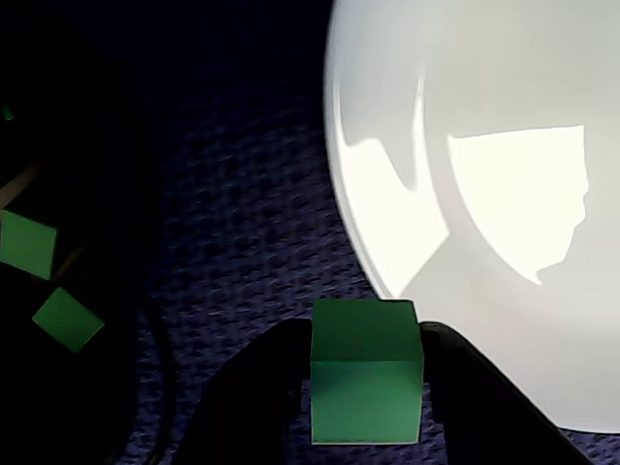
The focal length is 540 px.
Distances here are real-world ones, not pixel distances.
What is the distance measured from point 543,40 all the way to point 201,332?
0.173 m

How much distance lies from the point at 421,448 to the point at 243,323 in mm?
95

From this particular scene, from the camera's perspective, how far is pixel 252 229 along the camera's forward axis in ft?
0.612

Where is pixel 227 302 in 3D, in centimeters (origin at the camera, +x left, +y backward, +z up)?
(4.6, -19.5, -2.8)

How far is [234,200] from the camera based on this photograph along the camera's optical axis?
0.602ft

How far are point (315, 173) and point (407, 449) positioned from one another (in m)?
0.125

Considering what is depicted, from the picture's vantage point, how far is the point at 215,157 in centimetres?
17.8

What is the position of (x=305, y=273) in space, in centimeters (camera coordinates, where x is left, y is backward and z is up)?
(1.6, -19.2, -1.6)

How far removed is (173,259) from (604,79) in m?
0.180

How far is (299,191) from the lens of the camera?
0.601ft

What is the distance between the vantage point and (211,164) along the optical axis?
7.05 inches

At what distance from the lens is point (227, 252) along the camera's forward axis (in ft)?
0.620

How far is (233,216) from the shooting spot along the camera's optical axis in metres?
0.185

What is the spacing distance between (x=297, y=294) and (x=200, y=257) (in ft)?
0.127

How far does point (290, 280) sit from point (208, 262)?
0.031 meters

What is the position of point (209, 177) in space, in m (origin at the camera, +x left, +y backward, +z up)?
(0.049, -0.181, 0.018)

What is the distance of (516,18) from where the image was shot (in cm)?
17.1

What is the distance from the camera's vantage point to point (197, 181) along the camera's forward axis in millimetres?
181
